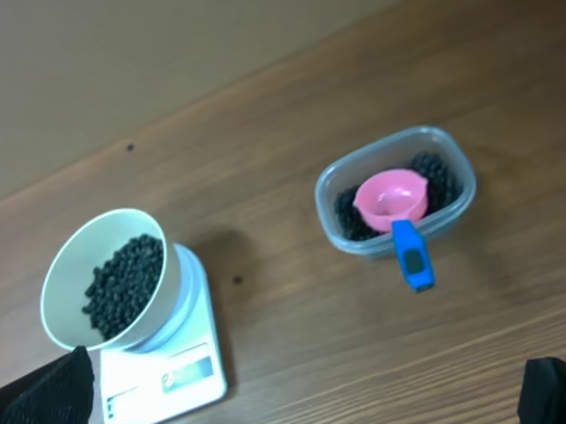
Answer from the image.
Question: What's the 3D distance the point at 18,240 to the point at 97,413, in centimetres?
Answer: 35.8

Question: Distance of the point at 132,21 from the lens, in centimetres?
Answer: 63.9

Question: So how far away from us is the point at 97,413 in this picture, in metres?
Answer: 0.565

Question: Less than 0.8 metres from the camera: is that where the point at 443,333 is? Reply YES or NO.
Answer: YES.

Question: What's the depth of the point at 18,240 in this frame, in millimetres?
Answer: 777

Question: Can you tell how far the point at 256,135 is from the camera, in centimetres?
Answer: 68.1

